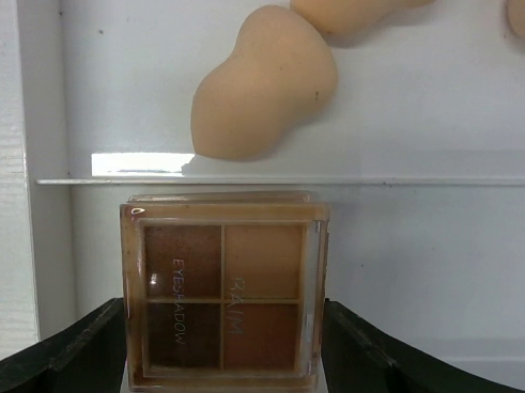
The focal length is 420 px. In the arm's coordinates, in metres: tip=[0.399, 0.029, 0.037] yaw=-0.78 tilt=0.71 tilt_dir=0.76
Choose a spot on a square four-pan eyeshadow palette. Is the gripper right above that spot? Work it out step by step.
Square four-pan eyeshadow palette: at (225, 289)
Going straight down, the gripper lands at: (223, 309)
Gap right in the picture ≈ 0.001 m
Gap up in the picture ≈ 0.008 m
Picture right, in the arm's axes = (cos(yaw), sin(yaw)) = (cos(-0.78), sin(-0.78)) = (0.711, -0.703)
Picture up, in the arm's axes = (-sin(yaw), cos(yaw)) = (0.703, 0.711)
Move = gap right × picture right + gap up × picture up = 0.001 × (0.711, -0.703) + 0.008 × (0.703, 0.711) = (0.006, 0.005) m
Target = tip + move = (0.399, 0.029) + (0.006, 0.005) = (0.405, 0.034) m
Length of the move = √(0.006² + 0.005²) = 0.008 m
Lined up (within 0.02 m)? 0.008 < 0.02, so yes
